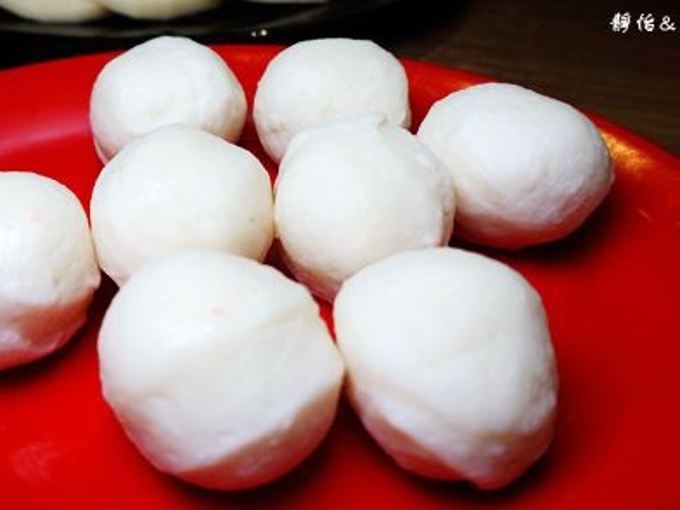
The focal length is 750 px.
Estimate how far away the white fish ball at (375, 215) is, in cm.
16.9
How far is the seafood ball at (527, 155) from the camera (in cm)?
17.4
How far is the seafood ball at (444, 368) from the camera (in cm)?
12.9
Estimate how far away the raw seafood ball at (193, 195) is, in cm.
16.3
